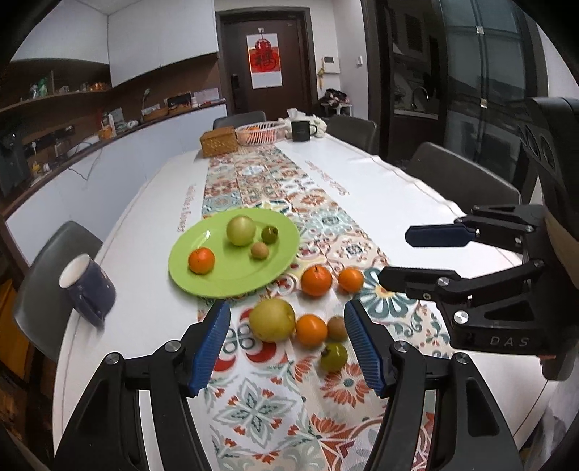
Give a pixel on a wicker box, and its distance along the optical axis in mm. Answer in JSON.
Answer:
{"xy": [218, 141], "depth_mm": 857}

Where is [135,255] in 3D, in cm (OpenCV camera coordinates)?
(-31.7, 1.9, 38.9)

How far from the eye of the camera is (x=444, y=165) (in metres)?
0.47

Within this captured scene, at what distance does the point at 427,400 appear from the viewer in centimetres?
15.3

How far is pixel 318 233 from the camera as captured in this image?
1.271 feet

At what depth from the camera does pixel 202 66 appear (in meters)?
1.50

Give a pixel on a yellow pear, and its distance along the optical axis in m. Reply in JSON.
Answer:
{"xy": [271, 320], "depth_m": 0.214}

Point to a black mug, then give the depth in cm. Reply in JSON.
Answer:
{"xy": [300, 130], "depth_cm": 89.9}

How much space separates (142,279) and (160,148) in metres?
1.86

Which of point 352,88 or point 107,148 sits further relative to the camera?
point 352,88

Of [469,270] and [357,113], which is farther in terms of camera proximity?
[357,113]

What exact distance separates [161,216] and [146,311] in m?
0.31

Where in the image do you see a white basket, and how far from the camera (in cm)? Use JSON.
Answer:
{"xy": [258, 132], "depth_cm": 90.2}

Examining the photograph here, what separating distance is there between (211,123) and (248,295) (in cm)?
191.9

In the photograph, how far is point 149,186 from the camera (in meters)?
0.72

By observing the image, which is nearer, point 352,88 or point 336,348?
point 336,348

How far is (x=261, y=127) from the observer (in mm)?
1089

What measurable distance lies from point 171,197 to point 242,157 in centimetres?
35.7

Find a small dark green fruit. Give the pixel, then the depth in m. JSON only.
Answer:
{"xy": [270, 234], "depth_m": 0.354}

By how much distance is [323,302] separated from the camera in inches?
10.79

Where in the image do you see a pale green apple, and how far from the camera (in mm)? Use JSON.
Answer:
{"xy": [240, 230], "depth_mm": 343}

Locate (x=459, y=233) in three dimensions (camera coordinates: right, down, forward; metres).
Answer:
(0.126, -0.009, 0.126)

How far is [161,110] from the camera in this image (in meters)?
1.52
